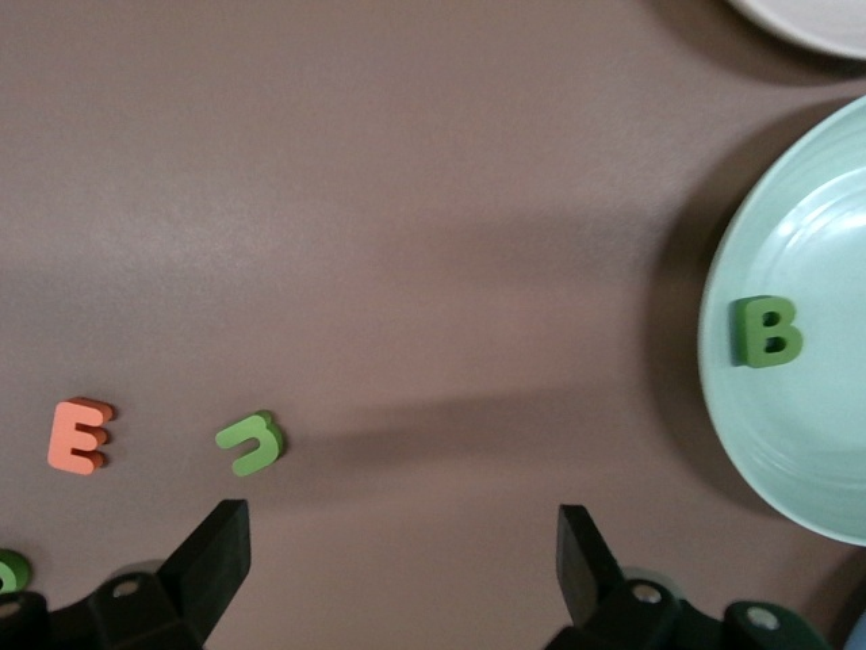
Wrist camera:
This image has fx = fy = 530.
The lateral correction needed for the green letter seen at (x=767, y=339) is to the right.
With the gripper as reference, the orange letter seen at (x=76, y=434) sits to the left.
Going by the hand-eye camera, the hand must shift toward the green letter seen at (x=767, y=339) up.
The forward offset of the orange letter seen at (x=76, y=434) from the gripper's fingertips along the approach axis is 6.4 cm.
For the fingertips to be even with the green letter seen at (x=767, y=339), the arm must advance 7.4 cm.
